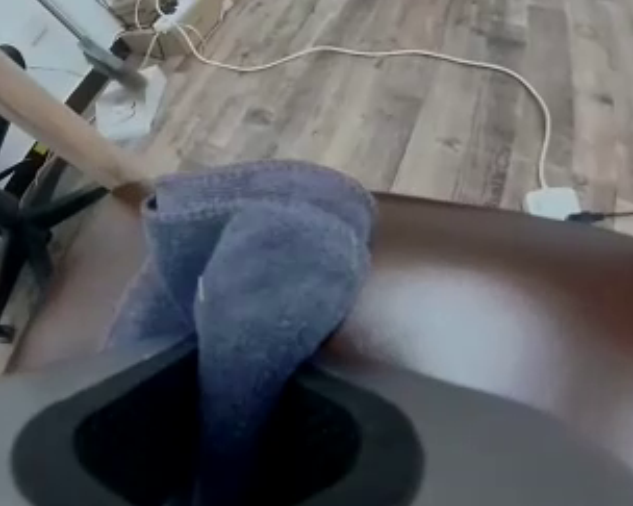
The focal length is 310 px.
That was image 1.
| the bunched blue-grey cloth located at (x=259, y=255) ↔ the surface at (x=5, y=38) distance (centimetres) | 129 |
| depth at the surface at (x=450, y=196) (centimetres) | 56 |
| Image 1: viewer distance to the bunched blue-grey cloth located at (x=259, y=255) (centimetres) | 9 |
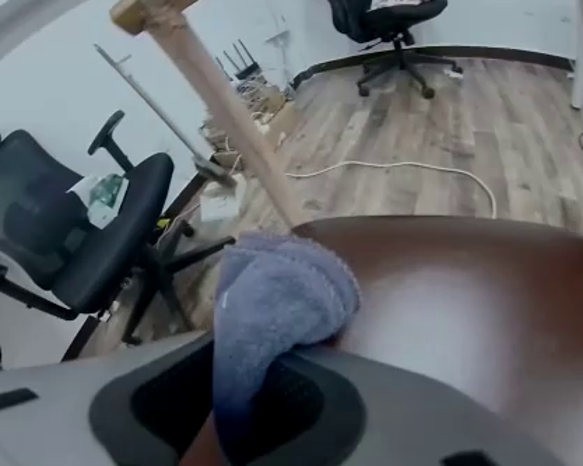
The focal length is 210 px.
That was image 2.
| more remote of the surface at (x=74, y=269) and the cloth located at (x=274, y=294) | surface at (x=74, y=269) |
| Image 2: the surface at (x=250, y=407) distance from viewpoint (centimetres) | 8 |
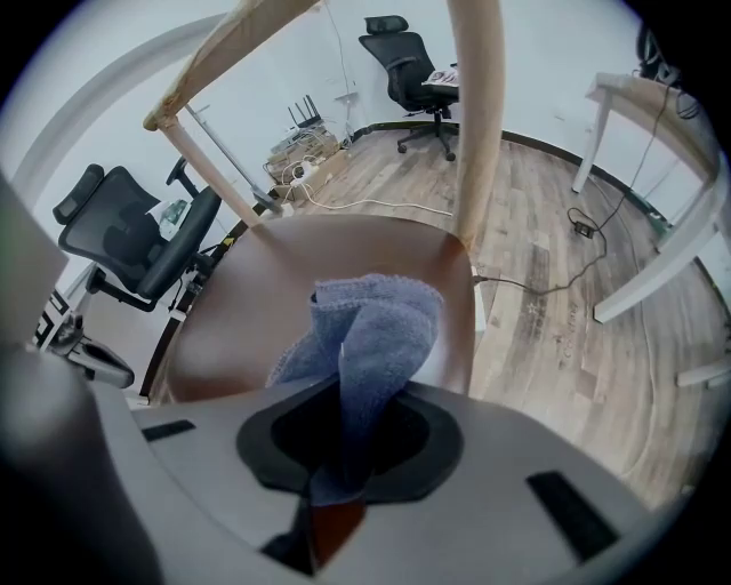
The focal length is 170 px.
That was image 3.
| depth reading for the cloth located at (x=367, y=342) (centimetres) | 8 |
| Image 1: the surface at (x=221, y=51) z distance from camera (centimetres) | 83 |
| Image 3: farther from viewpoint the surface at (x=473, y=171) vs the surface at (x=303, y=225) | surface at (x=303, y=225) |
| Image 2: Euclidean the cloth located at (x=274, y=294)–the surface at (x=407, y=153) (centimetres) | 95 |
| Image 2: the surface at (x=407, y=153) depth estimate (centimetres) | 82 |
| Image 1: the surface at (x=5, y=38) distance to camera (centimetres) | 55 |
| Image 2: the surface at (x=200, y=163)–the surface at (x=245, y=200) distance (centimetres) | 29 |
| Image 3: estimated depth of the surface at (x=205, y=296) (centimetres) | 23 |
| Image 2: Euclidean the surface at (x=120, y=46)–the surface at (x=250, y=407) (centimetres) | 146 |
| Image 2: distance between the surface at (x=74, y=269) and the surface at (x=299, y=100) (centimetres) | 176 |
